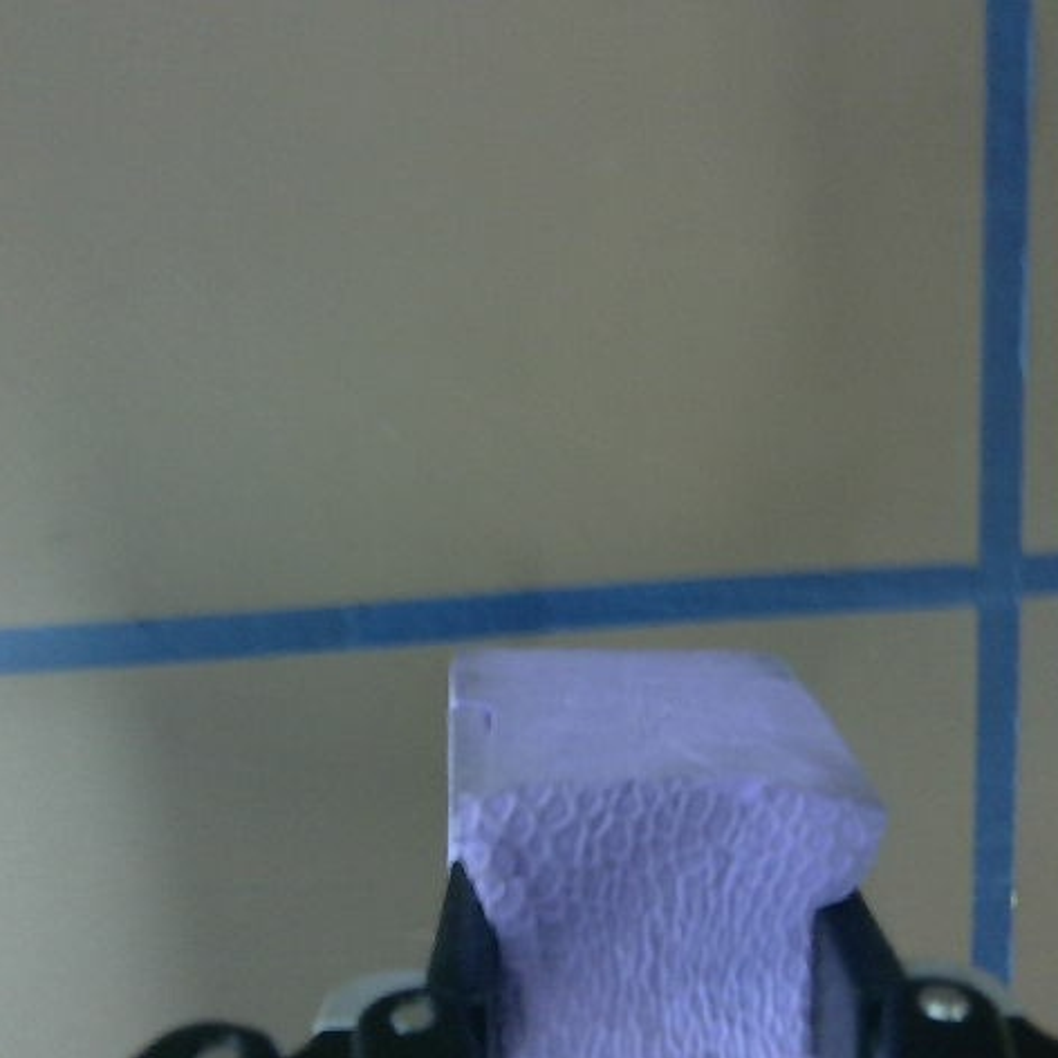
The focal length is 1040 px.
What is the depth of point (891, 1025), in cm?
10.7
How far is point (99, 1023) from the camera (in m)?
0.23
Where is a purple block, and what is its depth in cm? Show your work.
Pixel: (662, 812)
Edge pixels: (462, 862), (870, 862)
Apparent span = 870 - 462 = 408 px
Physical span ~ 5.3 cm
Depth = focal length * physical span / apparent span = 1040 * 5.3 / 408 = 13.5 cm
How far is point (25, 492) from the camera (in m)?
0.21
